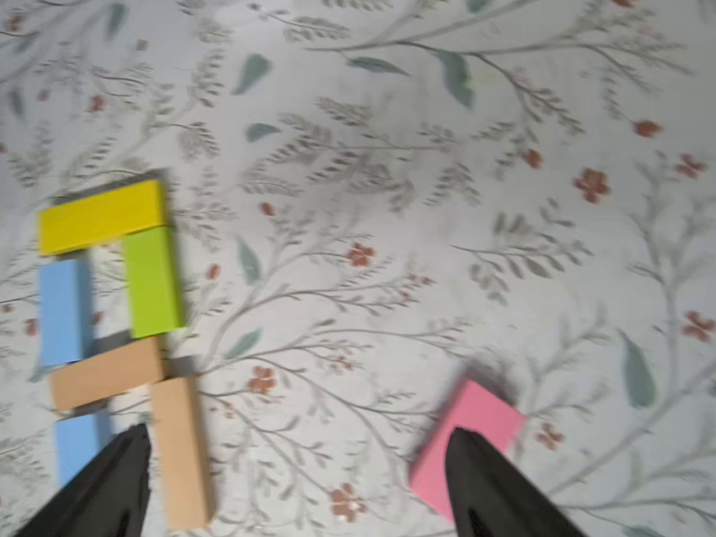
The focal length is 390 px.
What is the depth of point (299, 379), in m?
0.226
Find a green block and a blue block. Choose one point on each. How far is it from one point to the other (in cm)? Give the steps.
Green block: pixel (149, 246), depth: about 24.1 cm
Blue block: pixel (64, 277), depth: about 24.9 cm
Gap across the image: about 6.1 cm
Depth gap = 24.9 - 24.1 = 0.8 cm
Total distance = sqrt(gap across the image^2 + depth gap^2) = sqrt(6.1^2 + 0.8^2) = 6.2 cm
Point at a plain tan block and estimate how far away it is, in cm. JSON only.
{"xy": [130, 366], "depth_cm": 23.3}
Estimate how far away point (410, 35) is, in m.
0.241
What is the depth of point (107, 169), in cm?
27.2
